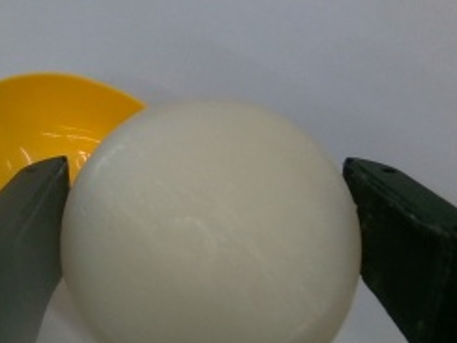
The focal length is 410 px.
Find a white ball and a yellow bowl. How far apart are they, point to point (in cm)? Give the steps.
White ball: pixel (212, 235), depth ≈ 7.4 cm
Yellow bowl: pixel (36, 117), depth ≈ 19.5 cm
Gap across the image ≈ 7.9 cm
Depth gap = 19.5 − 7.4 = 12.1 cm
Distance = √(gap across the image² + depth gap²) = √(7.9² + 12.1²) = 14.5 cm
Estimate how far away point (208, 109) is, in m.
0.087
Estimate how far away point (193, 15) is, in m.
0.265
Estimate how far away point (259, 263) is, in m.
0.073
